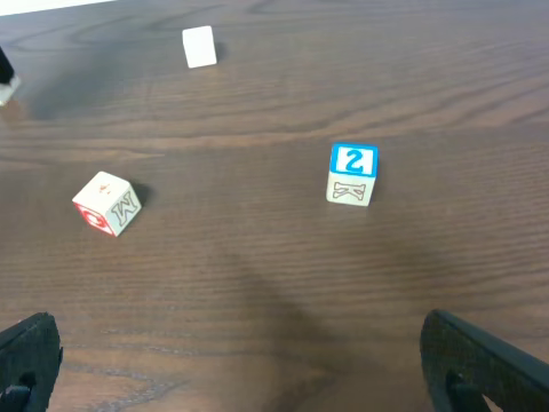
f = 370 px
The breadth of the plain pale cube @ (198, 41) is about 0.031m.
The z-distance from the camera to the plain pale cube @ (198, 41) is 0.386m.
